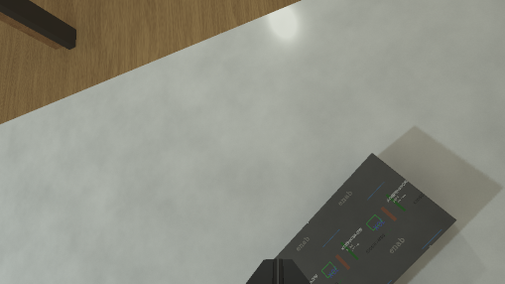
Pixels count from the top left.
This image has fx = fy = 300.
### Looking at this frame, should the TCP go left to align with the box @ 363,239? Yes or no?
no

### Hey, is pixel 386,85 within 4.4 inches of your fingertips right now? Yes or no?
no

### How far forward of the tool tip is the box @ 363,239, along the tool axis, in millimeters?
about 72 millimeters

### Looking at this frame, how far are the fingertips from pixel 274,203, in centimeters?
about 13.6 centimeters

